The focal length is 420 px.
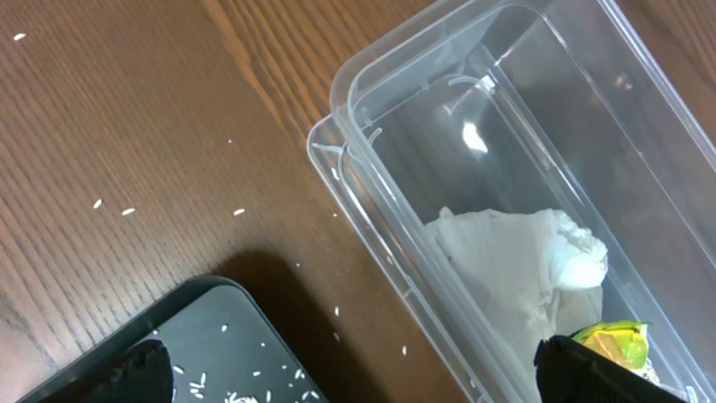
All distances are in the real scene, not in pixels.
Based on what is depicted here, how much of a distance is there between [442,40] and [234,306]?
19.1 cm

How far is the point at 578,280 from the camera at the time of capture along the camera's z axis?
25.4 centimetres

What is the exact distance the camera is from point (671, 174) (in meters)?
0.306

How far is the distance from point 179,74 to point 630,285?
1.100ft

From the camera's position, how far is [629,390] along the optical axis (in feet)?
0.220

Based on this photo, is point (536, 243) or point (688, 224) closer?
point (536, 243)

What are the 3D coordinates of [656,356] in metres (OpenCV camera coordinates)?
(0.207, 0.108, 0.291)

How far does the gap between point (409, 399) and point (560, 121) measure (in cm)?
21.5

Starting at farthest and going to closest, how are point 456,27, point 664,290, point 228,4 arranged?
point 664,290
point 228,4
point 456,27

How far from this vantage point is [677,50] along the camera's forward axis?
1.038ft

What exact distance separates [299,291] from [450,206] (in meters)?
0.113

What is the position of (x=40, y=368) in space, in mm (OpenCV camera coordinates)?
(-188, 99, 241)

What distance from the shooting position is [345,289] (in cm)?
26.8

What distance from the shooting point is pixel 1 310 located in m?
0.242

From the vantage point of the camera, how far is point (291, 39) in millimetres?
279

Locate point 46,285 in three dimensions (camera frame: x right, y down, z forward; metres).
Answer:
(-0.187, 0.050, 0.246)

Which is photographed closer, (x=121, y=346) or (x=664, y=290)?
(x=121, y=346)

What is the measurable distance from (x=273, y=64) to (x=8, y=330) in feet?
0.745

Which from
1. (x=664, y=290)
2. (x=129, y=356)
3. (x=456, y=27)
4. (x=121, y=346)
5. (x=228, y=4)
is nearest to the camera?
(x=129, y=356)

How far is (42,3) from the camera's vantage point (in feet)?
0.856

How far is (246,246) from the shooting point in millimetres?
263

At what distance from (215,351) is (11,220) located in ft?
0.477

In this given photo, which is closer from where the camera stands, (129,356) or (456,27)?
(129,356)
